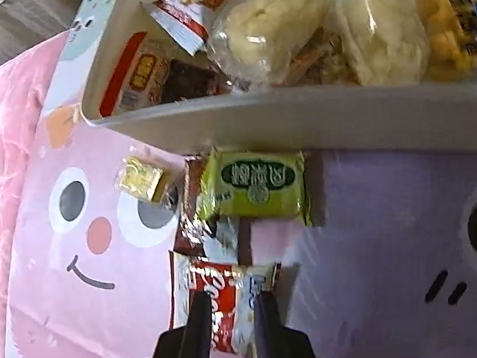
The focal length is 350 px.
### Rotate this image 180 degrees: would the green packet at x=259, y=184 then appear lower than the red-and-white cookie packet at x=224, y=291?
Yes.

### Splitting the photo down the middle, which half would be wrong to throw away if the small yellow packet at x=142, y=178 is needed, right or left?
Left.

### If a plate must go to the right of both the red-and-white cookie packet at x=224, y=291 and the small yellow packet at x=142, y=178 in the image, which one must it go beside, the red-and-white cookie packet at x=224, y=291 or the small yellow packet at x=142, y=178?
The red-and-white cookie packet.

